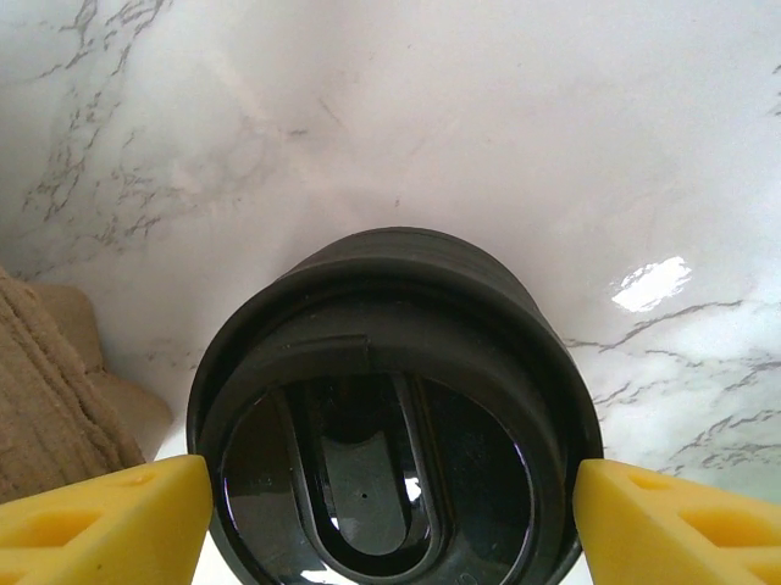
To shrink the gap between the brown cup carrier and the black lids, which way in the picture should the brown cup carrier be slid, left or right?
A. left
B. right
B.
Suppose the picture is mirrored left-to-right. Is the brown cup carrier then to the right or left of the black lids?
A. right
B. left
A.
